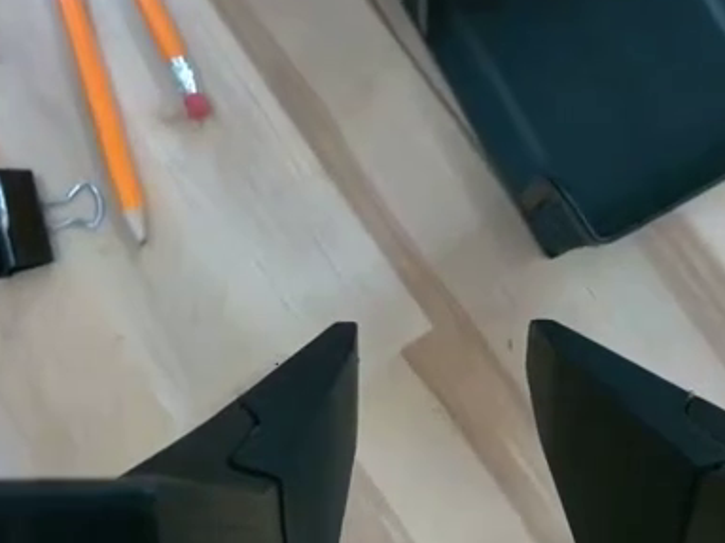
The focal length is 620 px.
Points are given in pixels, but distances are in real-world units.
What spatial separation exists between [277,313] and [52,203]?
3.35 inches

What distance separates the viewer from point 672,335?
19.0 cm

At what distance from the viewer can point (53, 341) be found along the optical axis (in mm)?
209

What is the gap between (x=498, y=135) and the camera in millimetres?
197

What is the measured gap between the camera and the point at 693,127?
191 mm

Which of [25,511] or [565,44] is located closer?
[25,511]

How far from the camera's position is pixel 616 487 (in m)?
0.07

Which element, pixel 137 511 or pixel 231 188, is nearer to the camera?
pixel 137 511

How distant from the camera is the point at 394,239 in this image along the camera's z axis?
0.20 metres

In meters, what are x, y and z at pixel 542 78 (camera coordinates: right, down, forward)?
(0.059, -0.063, 0.196)

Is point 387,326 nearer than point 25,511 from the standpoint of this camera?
No

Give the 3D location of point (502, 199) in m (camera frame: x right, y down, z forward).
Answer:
(0.045, -0.023, 0.196)

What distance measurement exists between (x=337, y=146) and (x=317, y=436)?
5.63 inches

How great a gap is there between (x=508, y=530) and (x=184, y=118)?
170 millimetres

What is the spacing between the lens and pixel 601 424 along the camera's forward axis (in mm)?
76

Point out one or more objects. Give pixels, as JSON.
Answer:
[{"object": "black mesh organizer", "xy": [665, 42]}]

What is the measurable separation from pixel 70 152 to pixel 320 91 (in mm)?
87

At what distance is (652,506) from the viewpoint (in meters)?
0.07
